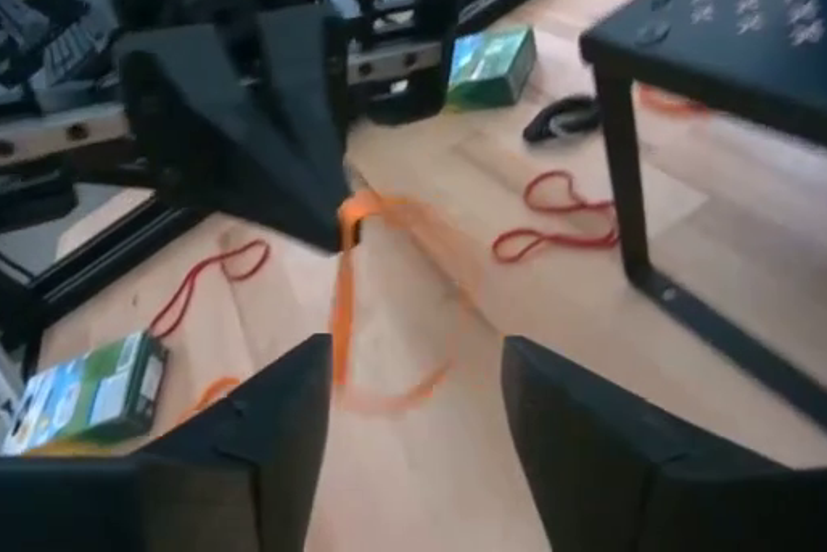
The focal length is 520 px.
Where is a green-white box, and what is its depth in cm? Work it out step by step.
Pixel: (89, 398)
Endpoints: (9, 435), (161, 374)
Apparent span = sqrt((161 - 9)^2 + (435 - 374)^2) = 164 px
Actual span: about 11.9 cm
Distance = focal length * actual span / apparent span = 520 * 11.9 / 164 = 37.7 cm
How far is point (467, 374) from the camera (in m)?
0.272
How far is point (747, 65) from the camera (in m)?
0.136
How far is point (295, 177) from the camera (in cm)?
13.2
